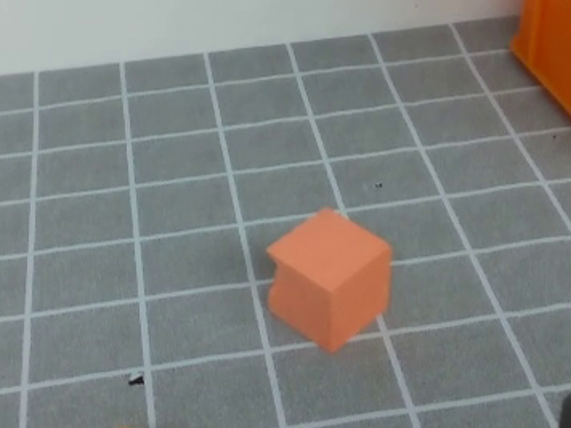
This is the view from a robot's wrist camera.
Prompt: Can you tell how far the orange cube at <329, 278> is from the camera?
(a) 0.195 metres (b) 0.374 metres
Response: b

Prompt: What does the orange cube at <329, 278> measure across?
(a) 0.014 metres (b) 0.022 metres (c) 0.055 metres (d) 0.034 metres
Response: c

